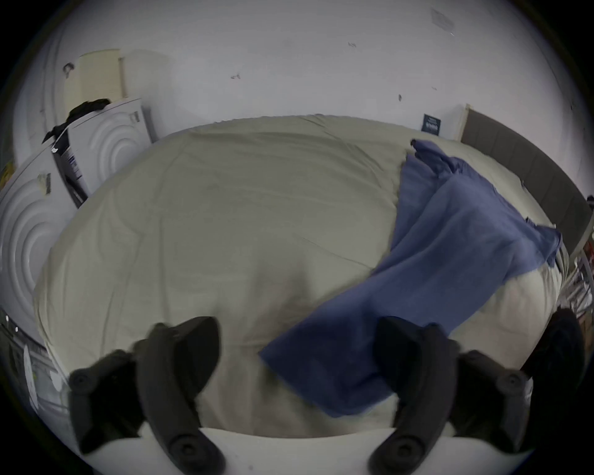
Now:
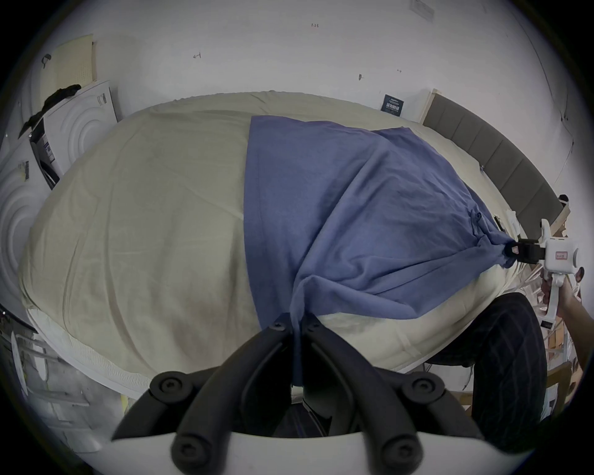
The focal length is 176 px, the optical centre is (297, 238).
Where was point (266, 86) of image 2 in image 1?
[309, 109]
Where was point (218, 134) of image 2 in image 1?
[299, 161]
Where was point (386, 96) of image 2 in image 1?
[425, 116]
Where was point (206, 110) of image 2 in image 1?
[263, 132]
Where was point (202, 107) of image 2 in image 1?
[255, 129]
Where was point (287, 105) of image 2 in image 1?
[348, 130]
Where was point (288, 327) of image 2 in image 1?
on the gripper
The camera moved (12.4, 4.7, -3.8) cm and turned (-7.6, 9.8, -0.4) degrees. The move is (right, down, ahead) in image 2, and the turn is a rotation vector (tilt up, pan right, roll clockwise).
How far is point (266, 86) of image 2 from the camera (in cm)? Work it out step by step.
Match in image 1: (309, 109)
Lens distortion: too large to triangulate
Depth by eye ≈ 77.1 cm
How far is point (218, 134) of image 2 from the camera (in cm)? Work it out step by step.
Match in image 1: (299, 161)
Lens distortion: too large to triangulate
Depth by eye ≈ 31.0 cm
